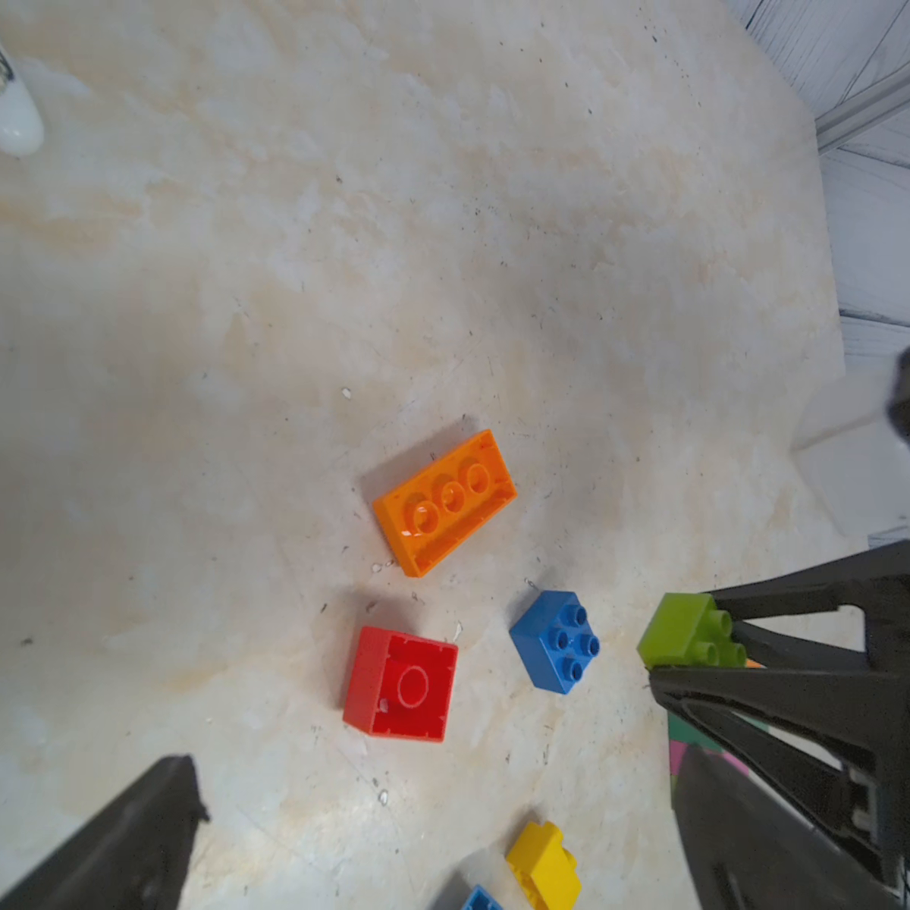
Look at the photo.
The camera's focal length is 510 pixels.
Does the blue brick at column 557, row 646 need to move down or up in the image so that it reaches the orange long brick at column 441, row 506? up
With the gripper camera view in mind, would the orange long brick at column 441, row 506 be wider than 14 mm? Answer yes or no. yes
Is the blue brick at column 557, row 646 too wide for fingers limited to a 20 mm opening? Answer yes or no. yes
